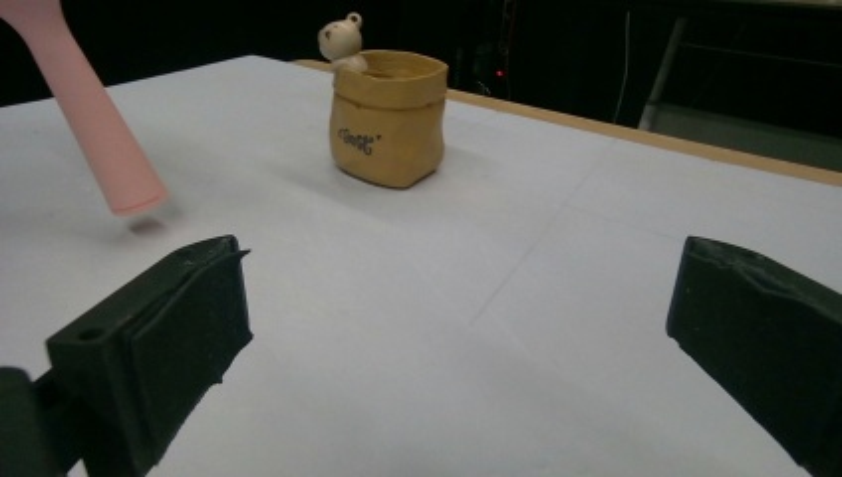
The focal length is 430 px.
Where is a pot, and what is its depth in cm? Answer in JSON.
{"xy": [388, 120], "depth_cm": 27.4}
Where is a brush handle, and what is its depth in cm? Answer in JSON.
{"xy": [90, 110], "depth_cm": 22.7}
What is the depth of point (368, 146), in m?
0.287
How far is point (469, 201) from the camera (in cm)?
29.4
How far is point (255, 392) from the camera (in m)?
0.168
